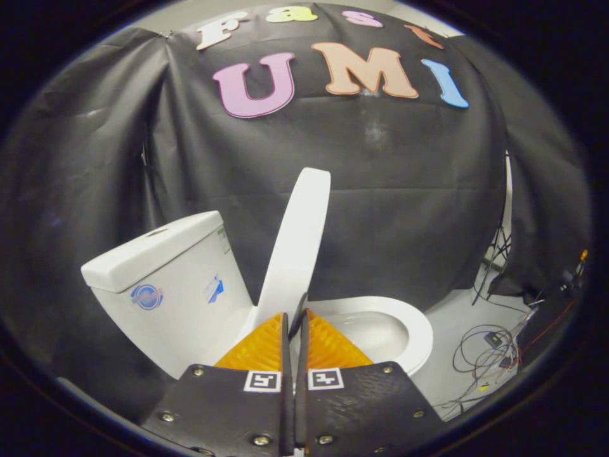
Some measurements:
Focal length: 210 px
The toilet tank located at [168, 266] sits 265mm from the camera.
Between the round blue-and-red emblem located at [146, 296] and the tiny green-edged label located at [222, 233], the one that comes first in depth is the round blue-and-red emblem.
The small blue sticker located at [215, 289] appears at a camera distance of 376mm.
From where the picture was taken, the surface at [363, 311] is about 446mm away.
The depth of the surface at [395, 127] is 594mm.
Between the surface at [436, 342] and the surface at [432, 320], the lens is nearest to the surface at [436, 342].
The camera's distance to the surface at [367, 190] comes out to 660mm.
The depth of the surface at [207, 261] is 372mm.
